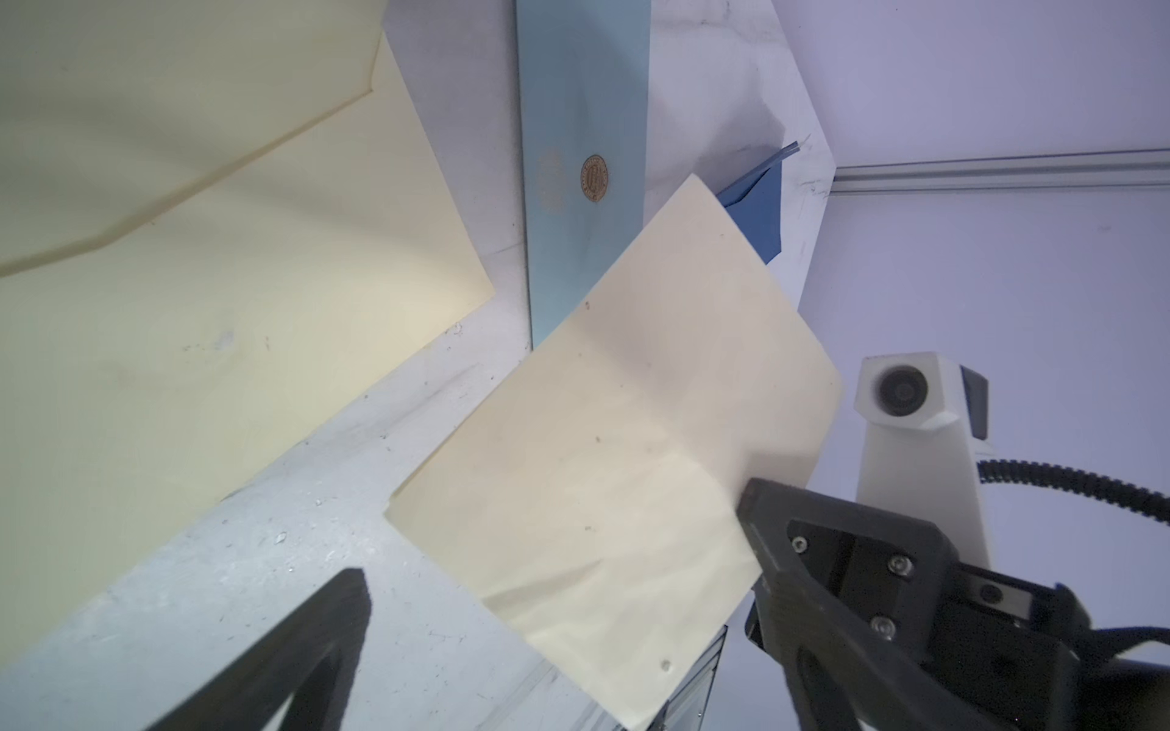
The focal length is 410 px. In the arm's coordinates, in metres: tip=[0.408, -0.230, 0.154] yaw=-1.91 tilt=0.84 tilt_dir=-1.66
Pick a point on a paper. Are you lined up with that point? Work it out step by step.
Paper: pixel (570, 504)
Going straight down, the gripper lands at: (518, 548)
Gap right in the picture ≈ 0.015 m
Gap up in the picture ≈ 0.008 m
Picture right, in the arm's axes = (cos(yaw), sin(yaw)) = (cos(-1.91), sin(-1.91)) = (-0.333, -0.943)
Picture up, in the arm's axes = (-sin(yaw), cos(yaw)) = (0.943, -0.333)
Move = gap right × picture right + gap up × picture up = 0.015 × (-0.333, -0.943) + 0.008 × (0.943, -0.333) = (0.003, -0.017) m
New position = tip + move = (0.408, -0.230) + (0.003, -0.017) = (0.411, -0.247) m
Length of the move = √(0.003² + (-0.017)²) = 0.017 m
Lined up (within 0.02 m)? 0.017 < 0.02, so yes
